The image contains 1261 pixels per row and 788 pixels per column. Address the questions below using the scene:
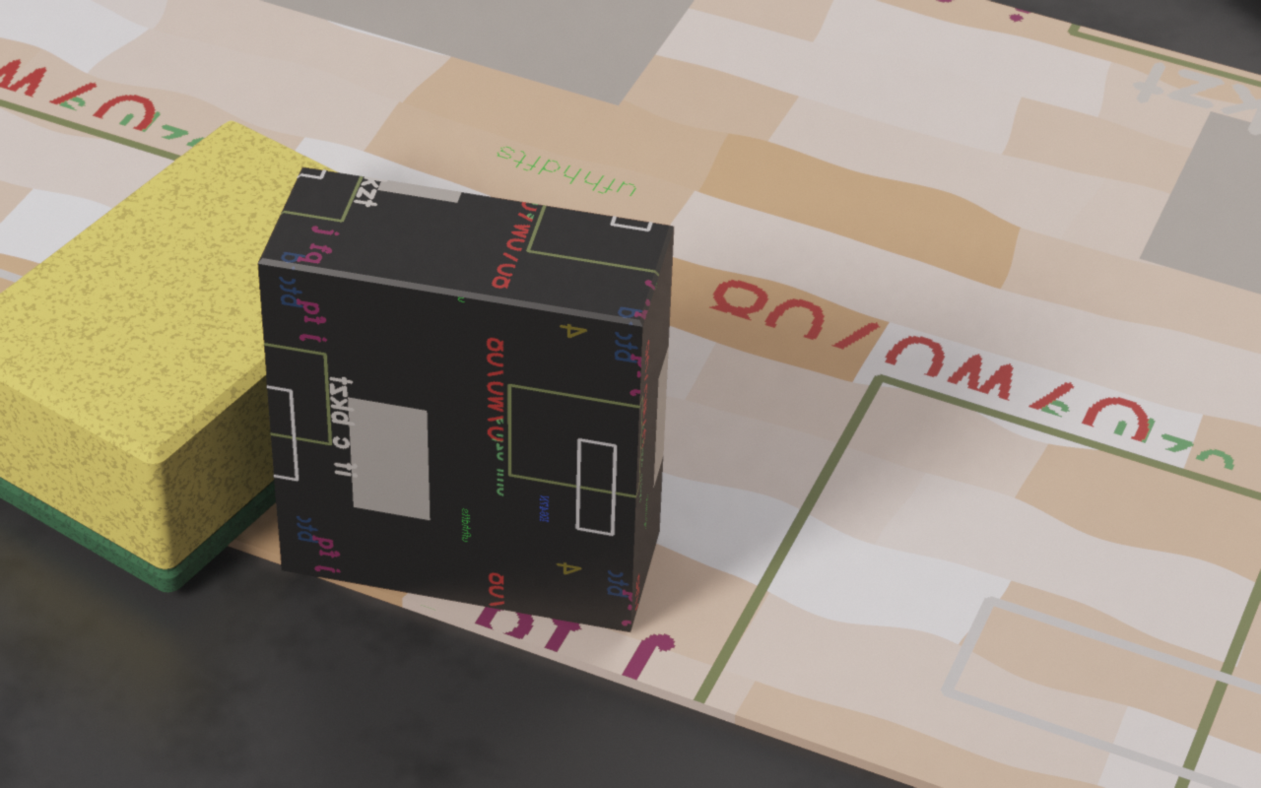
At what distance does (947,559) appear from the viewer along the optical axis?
24.78 inches

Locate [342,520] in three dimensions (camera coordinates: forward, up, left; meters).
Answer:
(0.607, -0.025, 0.058)

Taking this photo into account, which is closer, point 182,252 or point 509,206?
point 509,206

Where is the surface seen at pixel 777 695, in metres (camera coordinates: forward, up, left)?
(0.601, -0.060, -0.029)

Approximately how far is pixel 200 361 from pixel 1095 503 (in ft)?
0.626

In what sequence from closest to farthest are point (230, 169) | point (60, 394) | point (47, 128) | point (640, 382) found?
point (640, 382) → point (60, 394) → point (230, 169) → point (47, 128)

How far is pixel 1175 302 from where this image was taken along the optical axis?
2.263ft

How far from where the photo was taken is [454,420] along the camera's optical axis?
1.904 ft

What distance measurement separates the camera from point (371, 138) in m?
0.725

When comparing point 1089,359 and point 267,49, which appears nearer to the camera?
point 1089,359

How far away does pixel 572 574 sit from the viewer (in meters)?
0.603

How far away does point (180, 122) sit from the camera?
0.727 m

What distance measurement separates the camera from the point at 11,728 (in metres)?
0.594

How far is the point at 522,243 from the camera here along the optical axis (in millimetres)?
568

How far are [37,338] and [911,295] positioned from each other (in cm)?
20.0

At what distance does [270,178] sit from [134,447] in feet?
0.276

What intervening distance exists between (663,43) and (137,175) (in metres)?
0.136
